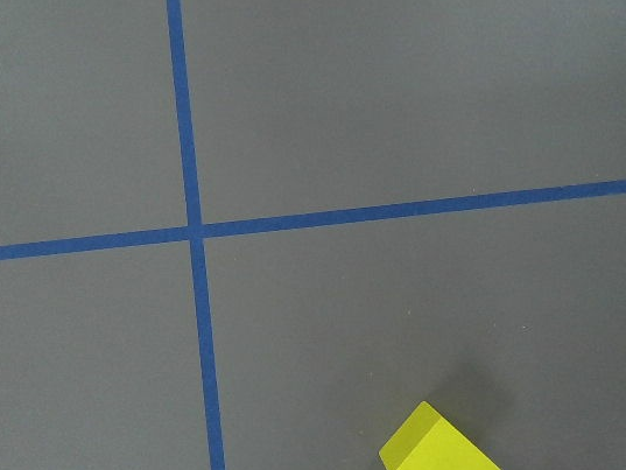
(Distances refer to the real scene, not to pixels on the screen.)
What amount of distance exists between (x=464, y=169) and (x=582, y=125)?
0.095 metres

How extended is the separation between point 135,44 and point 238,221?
15.1cm

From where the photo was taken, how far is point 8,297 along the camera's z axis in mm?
385

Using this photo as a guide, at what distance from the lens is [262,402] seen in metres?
0.384

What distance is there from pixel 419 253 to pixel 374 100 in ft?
0.384

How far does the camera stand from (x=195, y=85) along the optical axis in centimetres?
39.9

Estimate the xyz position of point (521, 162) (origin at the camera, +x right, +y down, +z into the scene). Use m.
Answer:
(0.154, -0.053, 0.401)

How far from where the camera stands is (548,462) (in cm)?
38.6

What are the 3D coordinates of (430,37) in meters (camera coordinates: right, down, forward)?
(0.088, -0.147, 0.406)

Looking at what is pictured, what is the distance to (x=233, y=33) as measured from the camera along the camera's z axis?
0.403 m

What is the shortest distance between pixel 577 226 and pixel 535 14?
0.162m

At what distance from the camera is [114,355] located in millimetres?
384

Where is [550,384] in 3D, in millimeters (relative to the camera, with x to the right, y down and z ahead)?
(172, 108, 390)

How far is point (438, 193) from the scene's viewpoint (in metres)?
0.398

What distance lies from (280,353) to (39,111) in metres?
0.249

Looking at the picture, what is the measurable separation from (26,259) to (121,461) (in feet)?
0.523

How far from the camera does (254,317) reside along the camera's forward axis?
0.388 metres

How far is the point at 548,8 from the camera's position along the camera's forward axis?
0.410 m
